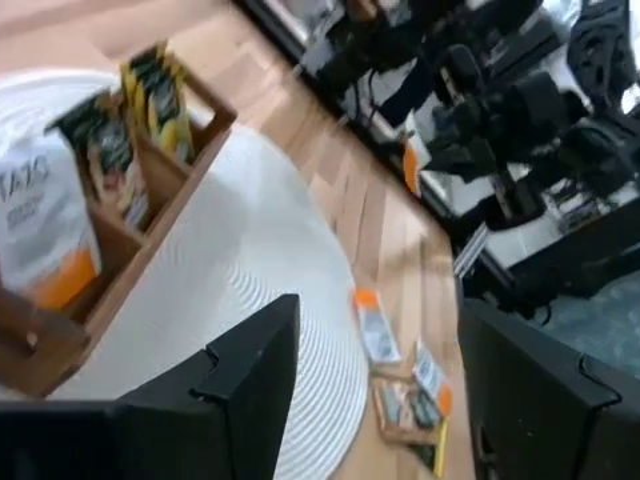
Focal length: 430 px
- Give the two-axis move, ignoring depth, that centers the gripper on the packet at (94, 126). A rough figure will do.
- Left by 159 millimeters, up by 35 millimeters.
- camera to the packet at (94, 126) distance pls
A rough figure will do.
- Around 248 millimeters.
